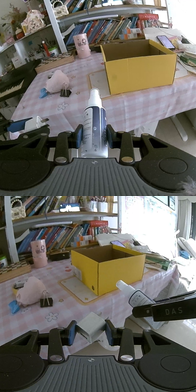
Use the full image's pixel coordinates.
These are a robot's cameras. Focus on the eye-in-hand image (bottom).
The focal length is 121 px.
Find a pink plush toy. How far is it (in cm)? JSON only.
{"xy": [30, 291], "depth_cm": 35.7}
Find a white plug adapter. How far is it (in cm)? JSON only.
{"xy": [90, 326], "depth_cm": 13.5}
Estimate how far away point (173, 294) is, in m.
0.875
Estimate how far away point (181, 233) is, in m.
2.599
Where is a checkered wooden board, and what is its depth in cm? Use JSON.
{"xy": [7, 274], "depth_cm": 54.6}
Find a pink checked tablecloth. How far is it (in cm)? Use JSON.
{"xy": [30, 319], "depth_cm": 32.5}
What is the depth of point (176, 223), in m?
2.460
